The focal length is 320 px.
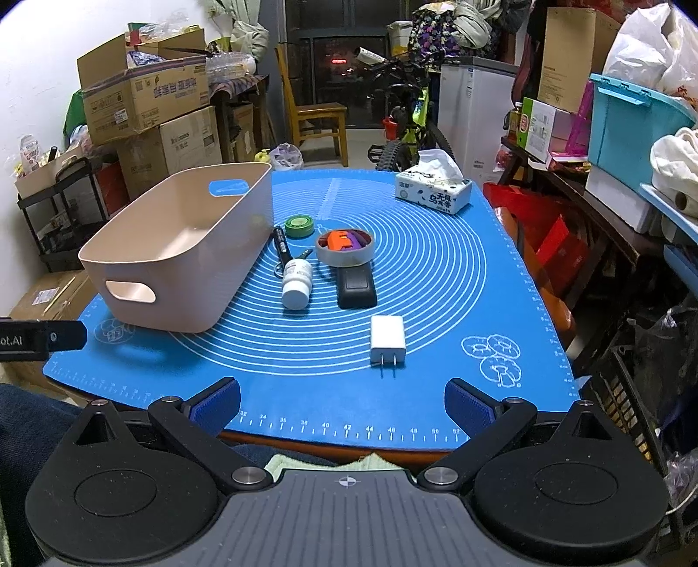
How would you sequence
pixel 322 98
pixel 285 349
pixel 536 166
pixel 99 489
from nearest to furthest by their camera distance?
1. pixel 99 489
2. pixel 285 349
3. pixel 536 166
4. pixel 322 98

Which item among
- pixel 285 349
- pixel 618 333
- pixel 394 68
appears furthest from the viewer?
pixel 394 68

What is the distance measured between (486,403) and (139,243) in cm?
52.9

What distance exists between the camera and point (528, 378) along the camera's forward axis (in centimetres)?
31.1

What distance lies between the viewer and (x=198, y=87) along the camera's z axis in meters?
1.004

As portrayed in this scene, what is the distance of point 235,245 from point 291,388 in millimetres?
191

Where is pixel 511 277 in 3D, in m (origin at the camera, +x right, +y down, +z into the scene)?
(0.246, -0.044, 0.445)

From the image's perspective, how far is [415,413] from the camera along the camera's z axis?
11.47 inches

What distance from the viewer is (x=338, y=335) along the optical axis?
0.370m

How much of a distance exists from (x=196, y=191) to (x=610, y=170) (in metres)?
1.006

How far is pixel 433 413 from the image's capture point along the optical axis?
0.291m

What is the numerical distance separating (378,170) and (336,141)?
177.1 cm

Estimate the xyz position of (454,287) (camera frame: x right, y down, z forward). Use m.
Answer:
(0.146, -0.027, 0.429)

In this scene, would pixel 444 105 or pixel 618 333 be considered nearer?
pixel 618 333

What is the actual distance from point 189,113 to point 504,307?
1290mm

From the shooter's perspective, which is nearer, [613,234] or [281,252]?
[281,252]

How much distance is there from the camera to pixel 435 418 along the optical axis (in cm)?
28.7

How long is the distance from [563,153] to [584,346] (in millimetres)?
634

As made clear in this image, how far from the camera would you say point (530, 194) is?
1.077m

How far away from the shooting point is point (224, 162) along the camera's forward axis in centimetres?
137.2

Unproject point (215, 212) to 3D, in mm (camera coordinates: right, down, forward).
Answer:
(-246, -177, 558)

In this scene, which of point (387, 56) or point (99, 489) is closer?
point (99, 489)

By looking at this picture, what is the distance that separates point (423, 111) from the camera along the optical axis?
1201mm
